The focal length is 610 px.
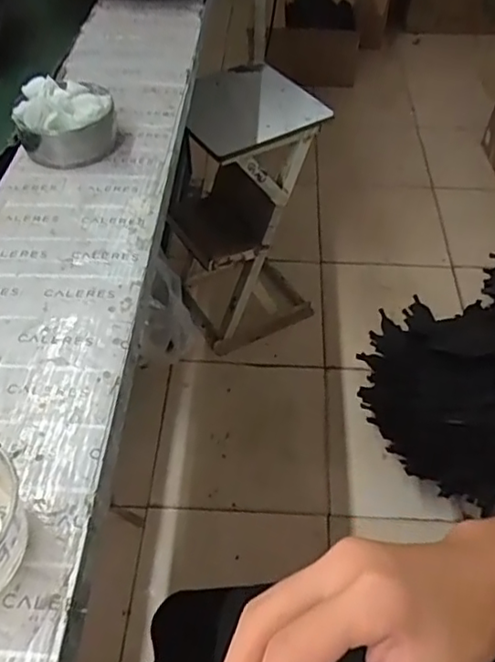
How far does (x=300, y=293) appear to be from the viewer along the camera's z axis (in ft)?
5.986

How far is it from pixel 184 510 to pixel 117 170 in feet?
2.806

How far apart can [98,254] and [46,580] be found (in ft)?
1.088

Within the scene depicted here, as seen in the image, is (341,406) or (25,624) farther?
(341,406)

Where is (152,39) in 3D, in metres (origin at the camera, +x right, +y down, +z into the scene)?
(-0.158, -0.487, 0.999)

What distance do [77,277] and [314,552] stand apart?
889mm

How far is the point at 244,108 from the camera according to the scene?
1344 millimetres

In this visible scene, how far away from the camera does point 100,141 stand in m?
0.756

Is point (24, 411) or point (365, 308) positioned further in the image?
point (365, 308)

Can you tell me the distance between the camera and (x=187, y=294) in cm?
181.4

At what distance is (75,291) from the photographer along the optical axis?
0.616 meters

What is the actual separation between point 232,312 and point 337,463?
51.0cm

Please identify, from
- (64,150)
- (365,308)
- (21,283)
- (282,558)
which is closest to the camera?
(21,283)

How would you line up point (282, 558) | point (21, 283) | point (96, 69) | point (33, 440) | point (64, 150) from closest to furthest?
point (33, 440) → point (21, 283) → point (64, 150) → point (96, 69) → point (282, 558)

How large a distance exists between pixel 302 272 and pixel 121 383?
4.648 feet

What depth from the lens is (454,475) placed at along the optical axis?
4.236 feet

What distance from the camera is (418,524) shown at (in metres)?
1.347

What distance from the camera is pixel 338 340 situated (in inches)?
65.74

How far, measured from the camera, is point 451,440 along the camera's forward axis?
1.308 m

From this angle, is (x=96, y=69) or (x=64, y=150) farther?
(x=96, y=69)

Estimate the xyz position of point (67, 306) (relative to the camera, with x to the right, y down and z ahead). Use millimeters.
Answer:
(-178, -24, 602)

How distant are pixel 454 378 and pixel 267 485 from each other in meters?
0.487

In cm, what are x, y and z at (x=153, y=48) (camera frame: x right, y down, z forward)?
(-15.6, -47.0, 99.4)
